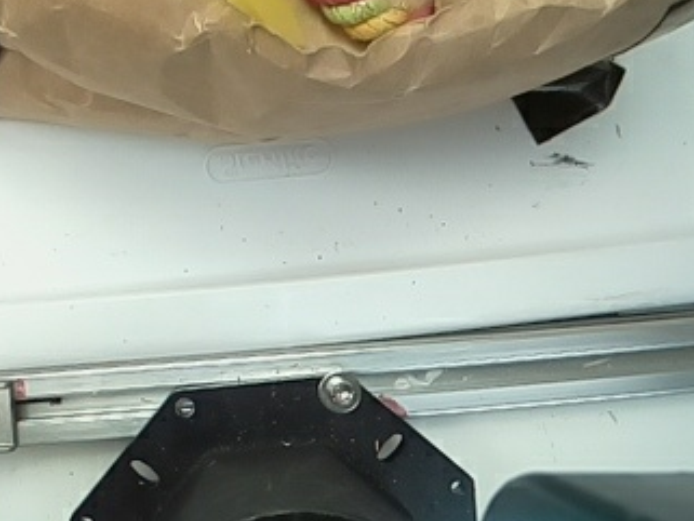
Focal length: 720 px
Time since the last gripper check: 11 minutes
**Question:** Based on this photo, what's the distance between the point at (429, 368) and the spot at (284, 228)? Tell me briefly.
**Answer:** approx 8.4 cm

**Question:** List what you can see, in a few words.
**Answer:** Paper bag, colorful item, metal rail, black plate, white surface

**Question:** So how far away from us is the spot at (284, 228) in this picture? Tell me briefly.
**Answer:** Looks like 29.5 cm.

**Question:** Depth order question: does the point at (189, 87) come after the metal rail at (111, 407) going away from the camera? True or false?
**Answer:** False.

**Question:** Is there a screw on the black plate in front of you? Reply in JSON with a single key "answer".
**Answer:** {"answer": "yes"}

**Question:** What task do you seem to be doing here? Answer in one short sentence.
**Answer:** I seem to be packing items into a bag or taking them out of it.

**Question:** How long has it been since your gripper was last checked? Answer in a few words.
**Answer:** 11 minutes

